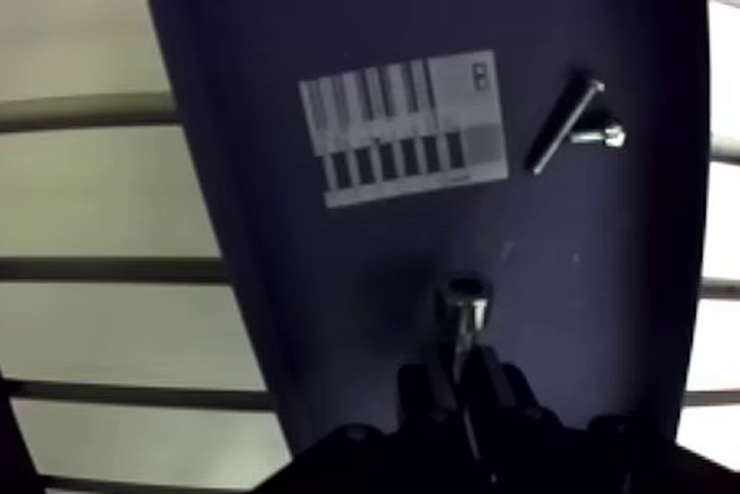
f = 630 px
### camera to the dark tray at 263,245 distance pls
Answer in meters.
roughly 0.173 meters

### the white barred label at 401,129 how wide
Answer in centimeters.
roughly 5.0 centimeters

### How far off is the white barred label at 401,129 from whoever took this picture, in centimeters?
roughly 15.7 centimeters

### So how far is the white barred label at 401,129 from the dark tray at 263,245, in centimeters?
roughly 5.0 centimeters

